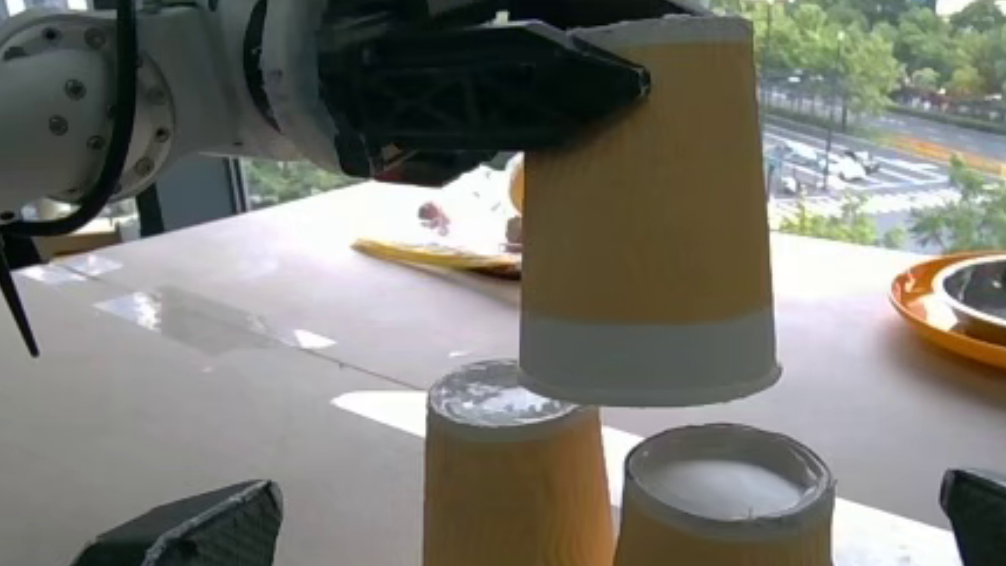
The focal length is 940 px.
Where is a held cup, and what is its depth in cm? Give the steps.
Location: (642, 195)
Endpoints: (525, 197), (766, 197)
Size in pixels = 766 - 525 = 241 px
True size: about 6.0 cm
Depth = focal length * true size / size in pixels = 940 * 6.0 / 241 = 23.4 cm
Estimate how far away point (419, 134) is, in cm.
24.6
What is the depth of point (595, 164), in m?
0.221
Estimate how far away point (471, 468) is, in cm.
27.9
